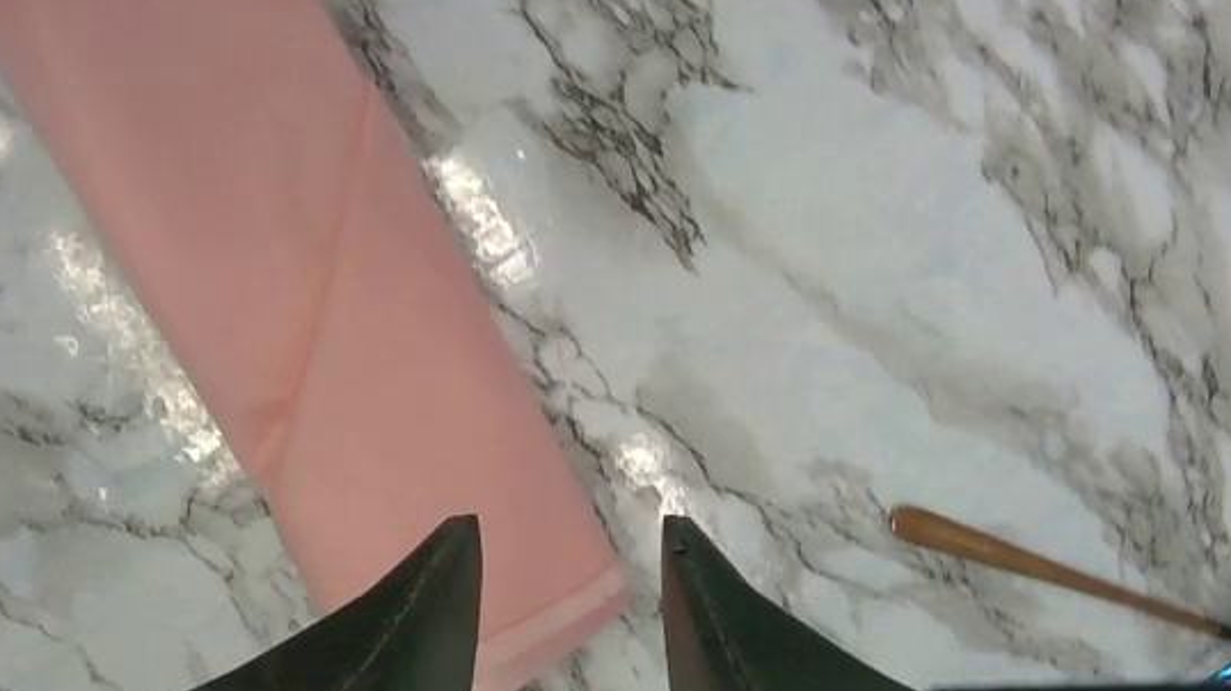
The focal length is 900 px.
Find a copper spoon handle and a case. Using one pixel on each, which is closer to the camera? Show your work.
Copper spoon handle: pixel (1058, 575), depth ≈ 29.3 cm
Case: pixel (303, 278), depth ≈ 24.5 cm
Comparison: 24.5 < 29.3
Answer: case
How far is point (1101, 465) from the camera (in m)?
0.29
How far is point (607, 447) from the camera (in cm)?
27.9
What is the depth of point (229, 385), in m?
0.25
